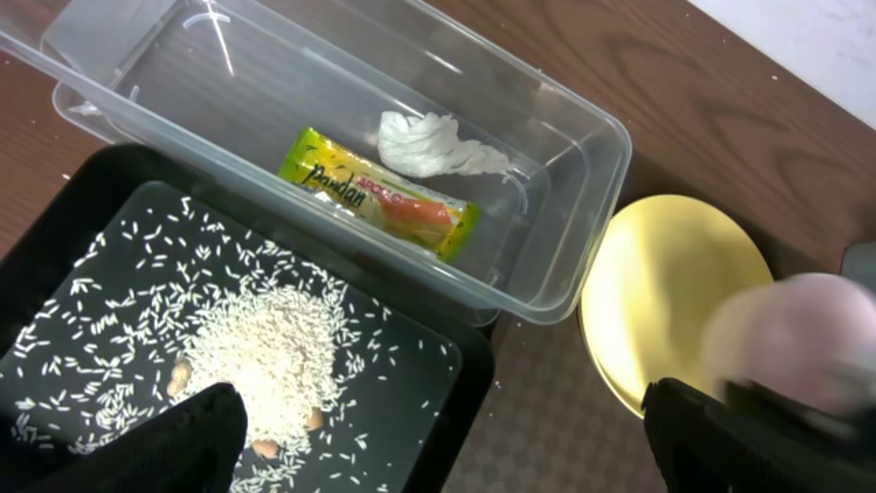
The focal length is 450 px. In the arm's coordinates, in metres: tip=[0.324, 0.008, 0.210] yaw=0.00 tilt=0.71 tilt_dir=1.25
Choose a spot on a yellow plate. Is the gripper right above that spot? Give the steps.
Yellow plate: at (679, 258)
Going straight down, the gripper lands at: (356, 361)
Gap right in the image ~ 0.263 m
Gap up in the image ~ 0.084 m
Image right, in the arm's axes = (cos(yaw), sin(yaw)) = (cos(0.00), sin(0.00)) = (1.000, 0.000)
Image up, in the arm's axes = (-sin(yaw), cos(yaw)) = (0.000, 1.000)
Move = gap right * image right + gap up * image up = 0.263 * (1.000, 0.000) + 0.084 * (0.000, 1.000) = (0.263, 0.084) m
New position = tip + move = (0.324, 0.008) + (0.263, 0.084) = (0.587, 0.092) m
Distance to move = sqrt(0.263**2 + 0.084**2) = 0.276 m
Lined up (within 0.02 m)? 0.276 >= 0.02, so no
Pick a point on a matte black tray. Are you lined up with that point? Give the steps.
Matte black tray: at (107, 196)
Going straight down, the gripper lands at: (356, 361)
Gap right in the image ~ -0.159 m
Gap up in the image ~ 0.099 m
Image right, in the arm's axes = (cos(yaw), sin(yaw)) = (cos(0.00), sin(0.00)) = (1.000, 0.000)
Image up, in the arm's axes = (-sin(yaw), cos(yaw)) = (0.000, 1.000)
Move = gap right * image right + gap up * image up = -0.159 * (1.000, 0.000) + 0.099 * (0.000, 1.000) = (-0.159, 0.099) m
New position = tip + move = (0.324, 0.008) + (-0.159, 0.099) = (0.165, 0.107) m
Distance to move = sqrt((-0.159)**2 + 0.099**2) = 0.187 m
Lined up (within 0.02 m)? 0.187 >= 0.02, so no
